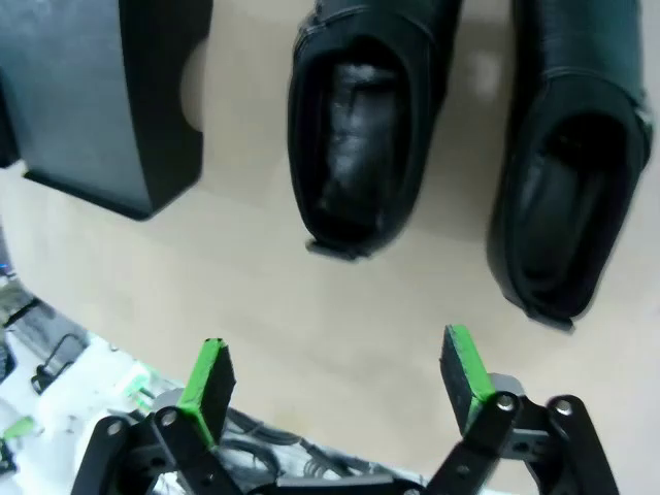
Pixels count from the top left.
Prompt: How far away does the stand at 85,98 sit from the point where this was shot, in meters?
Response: Close to 0.212 meters.

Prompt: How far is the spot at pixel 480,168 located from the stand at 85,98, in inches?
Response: Approximately 11.2 inches.

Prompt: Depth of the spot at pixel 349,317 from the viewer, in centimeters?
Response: Roughly 31.7 centimeters.

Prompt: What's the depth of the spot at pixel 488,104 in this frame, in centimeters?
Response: Depth: 21.2 centimeters.

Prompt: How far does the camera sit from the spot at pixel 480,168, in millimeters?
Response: Around 232 millimeters.

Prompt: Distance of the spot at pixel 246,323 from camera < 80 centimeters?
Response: Yes.

